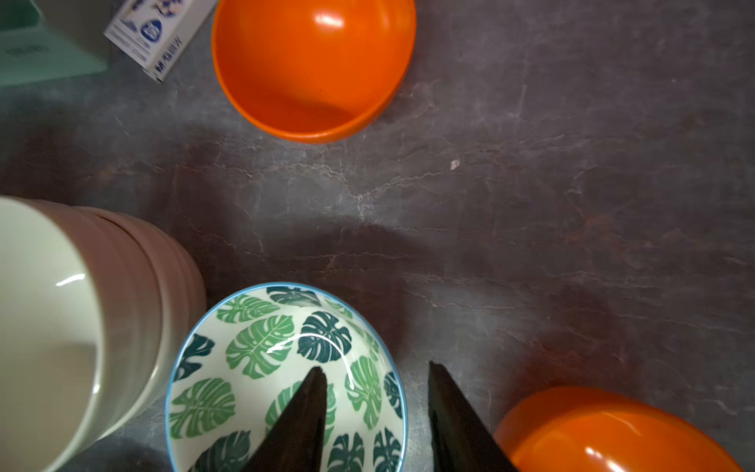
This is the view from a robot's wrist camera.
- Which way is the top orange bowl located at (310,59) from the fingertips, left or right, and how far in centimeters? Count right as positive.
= -4.5
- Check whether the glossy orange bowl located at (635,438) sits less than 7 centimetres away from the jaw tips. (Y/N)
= N
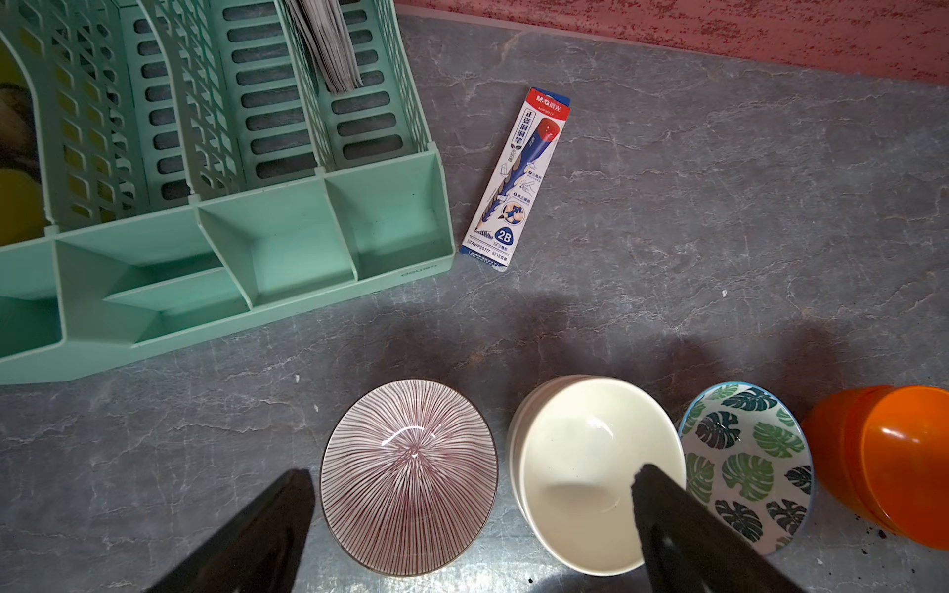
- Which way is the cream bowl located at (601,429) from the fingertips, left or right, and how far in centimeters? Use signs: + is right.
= 10.3
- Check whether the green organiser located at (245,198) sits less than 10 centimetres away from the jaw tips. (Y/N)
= N
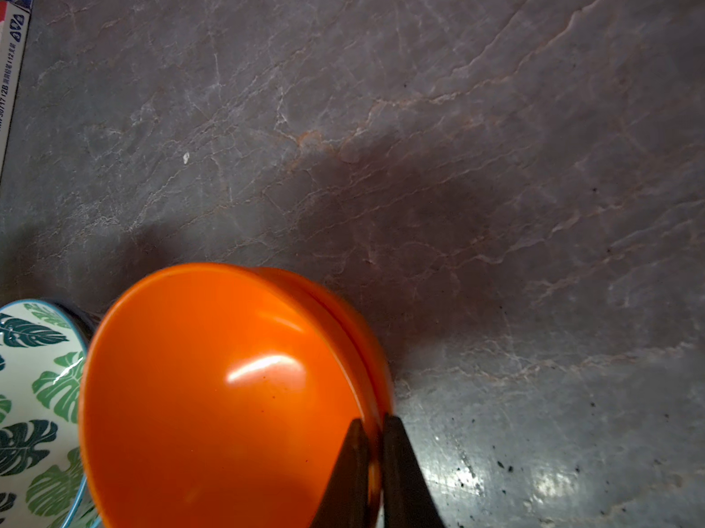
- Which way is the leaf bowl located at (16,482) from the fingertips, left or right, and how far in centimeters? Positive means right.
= -20.6
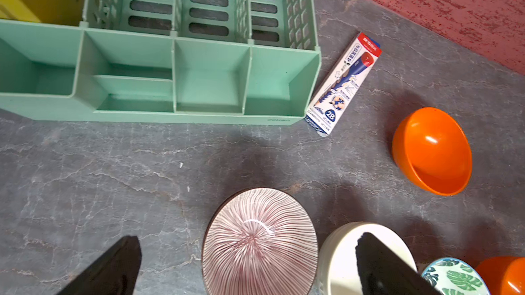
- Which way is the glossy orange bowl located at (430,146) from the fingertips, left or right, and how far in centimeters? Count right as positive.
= 28.3
